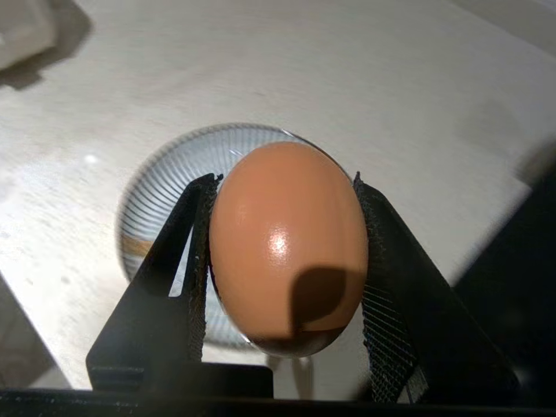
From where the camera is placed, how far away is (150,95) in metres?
0.355

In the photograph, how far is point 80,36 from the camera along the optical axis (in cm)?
38.9

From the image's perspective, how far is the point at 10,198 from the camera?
28.2 cm

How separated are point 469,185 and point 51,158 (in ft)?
1.189

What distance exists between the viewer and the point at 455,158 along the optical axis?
35.1cm

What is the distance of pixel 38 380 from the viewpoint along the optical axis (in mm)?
223

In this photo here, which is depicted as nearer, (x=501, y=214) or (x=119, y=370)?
(x=119, y=370)

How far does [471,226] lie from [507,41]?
0.897ft

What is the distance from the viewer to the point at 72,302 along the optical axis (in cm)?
24.9

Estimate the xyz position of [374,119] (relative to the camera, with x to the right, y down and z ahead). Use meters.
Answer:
(0.092, -0.086, 0.367)

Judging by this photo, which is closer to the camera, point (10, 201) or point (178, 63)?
point (10, 201)

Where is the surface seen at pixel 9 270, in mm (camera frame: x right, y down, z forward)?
(-195, 45, 254)

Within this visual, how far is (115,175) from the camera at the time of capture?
30.4cm

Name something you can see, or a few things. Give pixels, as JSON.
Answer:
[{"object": "striped plate", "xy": [176, 191]}, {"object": "egg", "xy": [288, 246]}]

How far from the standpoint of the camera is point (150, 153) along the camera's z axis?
0.319m

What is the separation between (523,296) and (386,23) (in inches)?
12.96

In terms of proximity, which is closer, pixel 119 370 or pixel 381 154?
pixel 119 370

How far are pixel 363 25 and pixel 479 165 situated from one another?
0.702 feet
